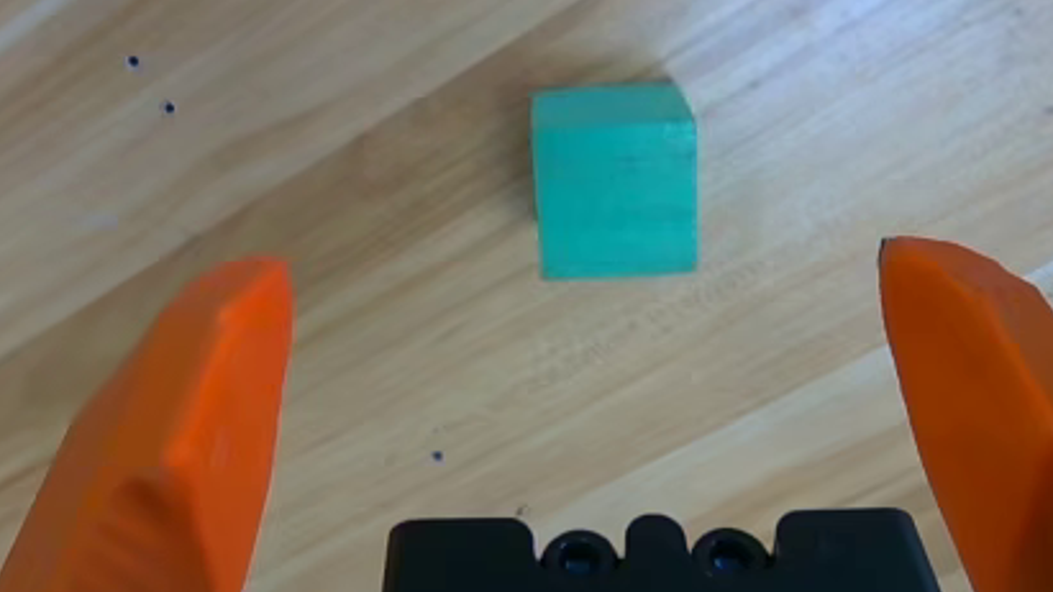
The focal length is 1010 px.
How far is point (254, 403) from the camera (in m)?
0.121
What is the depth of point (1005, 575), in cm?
10.8
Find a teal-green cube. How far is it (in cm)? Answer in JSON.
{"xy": [616, 178], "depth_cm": 24.9}
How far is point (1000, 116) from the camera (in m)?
0.283
